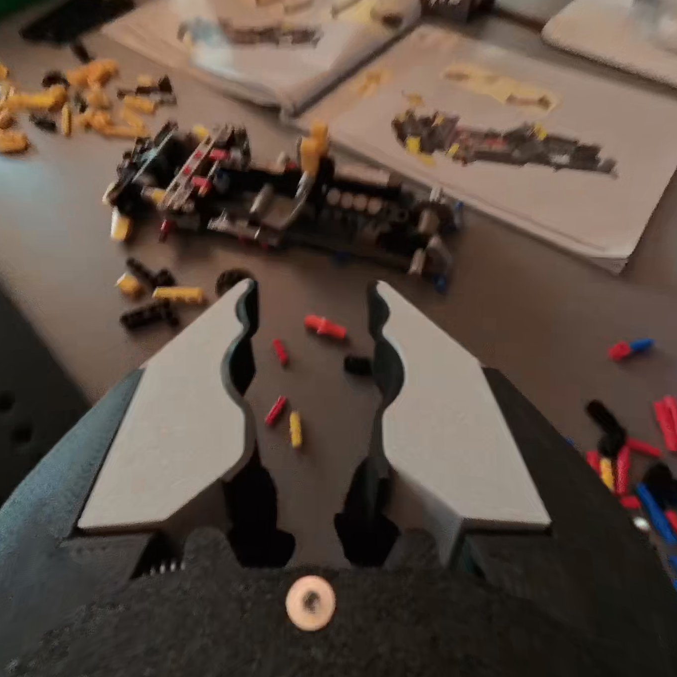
Input: What is the depth value of the surface at 23,85 in cm? Round it.
Output: 35
Input: What is the depth value of the surface at 156,623 in cm? Round it.
Output: 5
Input: What is the depth value of the surface at 303,509 in cm? Round it.
Output: 19
Input: What is the depth value of the surface at 447,9 in cm? Round it.
Output: 39
Input: What is the depth value of the surface at 273,153 in cm? Round it.
Output: 31
Input: What is the depth value of the surface at 492,533 in cm? Round it.
Output: 6
